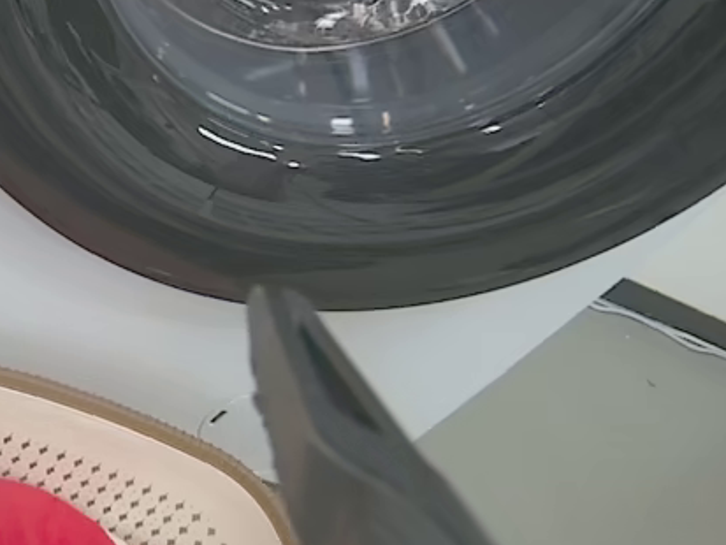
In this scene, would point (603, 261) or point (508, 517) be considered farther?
point (508, 517)

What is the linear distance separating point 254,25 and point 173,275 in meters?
0.158

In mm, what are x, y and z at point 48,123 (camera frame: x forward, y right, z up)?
(436, -164, 78)

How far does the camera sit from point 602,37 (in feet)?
1.649

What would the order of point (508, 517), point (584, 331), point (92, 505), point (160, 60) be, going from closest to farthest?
point (160, 60) → point (92, 505) → point (508, 517) → point (584, 331)

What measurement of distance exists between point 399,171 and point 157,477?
256mm

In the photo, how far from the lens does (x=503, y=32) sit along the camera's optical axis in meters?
0.504

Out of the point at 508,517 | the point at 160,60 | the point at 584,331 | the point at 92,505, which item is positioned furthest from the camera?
the point at 584,331

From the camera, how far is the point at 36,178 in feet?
1.492

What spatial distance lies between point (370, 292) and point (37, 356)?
24.3 centimetres

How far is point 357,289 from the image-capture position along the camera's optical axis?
55.7cm

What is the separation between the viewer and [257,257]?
1.718 ft

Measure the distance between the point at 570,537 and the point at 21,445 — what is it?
697mm

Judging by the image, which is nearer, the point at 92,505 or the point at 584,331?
the point at 92,505

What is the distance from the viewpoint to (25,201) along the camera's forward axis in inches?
18.26

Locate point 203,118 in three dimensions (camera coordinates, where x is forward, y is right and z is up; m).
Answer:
(0.474, -0.086, 0.084)

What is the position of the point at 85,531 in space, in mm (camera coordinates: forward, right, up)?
(552, -177, -172)

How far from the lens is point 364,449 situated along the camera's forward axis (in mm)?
81

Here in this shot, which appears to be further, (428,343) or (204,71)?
(428,343)

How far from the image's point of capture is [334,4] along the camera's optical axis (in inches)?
18.94

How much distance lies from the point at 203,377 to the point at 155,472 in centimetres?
9.7

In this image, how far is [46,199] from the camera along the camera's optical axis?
1.525 feet

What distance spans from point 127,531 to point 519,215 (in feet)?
1.088
